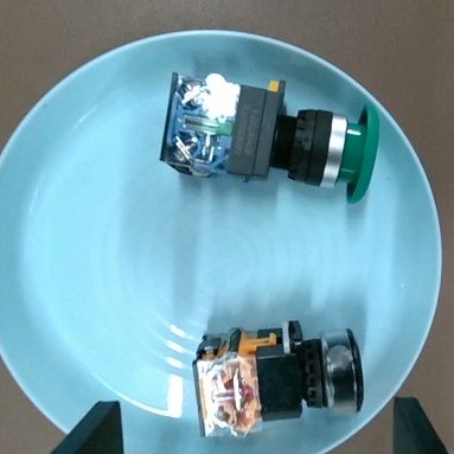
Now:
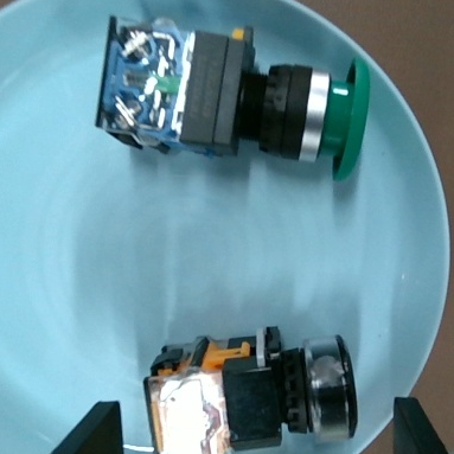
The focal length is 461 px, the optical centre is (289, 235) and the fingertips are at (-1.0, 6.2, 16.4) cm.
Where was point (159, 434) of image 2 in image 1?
[204, 406]
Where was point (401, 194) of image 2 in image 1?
[402, 213]
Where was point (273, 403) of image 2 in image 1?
[295, 382]
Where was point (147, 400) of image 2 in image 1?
[195, 378]
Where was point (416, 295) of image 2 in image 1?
[413, 300]
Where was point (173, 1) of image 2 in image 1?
[219, 55]
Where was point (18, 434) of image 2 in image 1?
[83, 402]
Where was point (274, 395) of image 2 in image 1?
[296, 376]
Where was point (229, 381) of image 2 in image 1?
[261, 364]
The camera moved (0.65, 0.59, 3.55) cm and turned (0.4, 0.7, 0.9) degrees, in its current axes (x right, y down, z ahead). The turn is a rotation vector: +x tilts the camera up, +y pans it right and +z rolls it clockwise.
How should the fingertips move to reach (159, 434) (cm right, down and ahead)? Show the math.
In image 1: (204, 406)
Lens distortion: small
Without the rotation = (204, 406) rotated by (-0.4, -0.7, -0.9) degrees = (201, 411)
Shift in x = 201 − 159 = 42 px
Pixels from centre = 201 − 289 = -88 px
Depth = (focal length × move right − pixels from centre × move ahead) / shift = (461 × 0.65 − (-88) × 3.55) / 42 = (299.65 − (-312.4)) / 42 = 612.05 / 42 = 14.6 cm
Right of the camera = (x − centre x) × depth / focal length = (159 − 289) × 14.6 / 461 = -4.1 cm
Down from the camera = (y − centre y) × depth / focal length = (434 − 235) × 14.6 / 461 = 6.3 cm
Offset = (right, down, depth) − fingertips = (-4.1, 6.3, 14.6) − (-1.0, 6.2, 16.4) = (-3.1, 0.1, -1.8) cm
If I closed now, would that point be between the fingertips? maybe
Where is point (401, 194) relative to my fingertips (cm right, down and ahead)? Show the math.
In image 1: (402, 213)
Lens distortion: small
Without the rotation = (402, 213) rotated by (-0.4, -0.7, -0.9) degrees = (396, 215)
Shift in y = 215 − 194 = 21 px
Pixels from centre = 215 − 235 = -20 px
Depth = (focal length × move down − pixels from centre × move ahead) / shift = (461 × 0.59 − (-20) × 3.55) / 21 = (271.99 − (-71)) / 21 = 342.99 / 21 = 16.3 cm
Right of the camera = (x − centre x) × depth / focal length = (401 − 289) × 16.3 / 461 = 4.0 cm
Down from the camera = (y − centre y) × depth / focal length = (194 − 235) × 16.3 / 461 = -1.4 cm
Offset = (right, down, depth) − fingertips = (4.0, -1.4, 16.3) − (-1.0, 6.2, 16.4) = (5.0, -7.6, -0.1) cm
If I closed now, would that point be between the fingertips? no
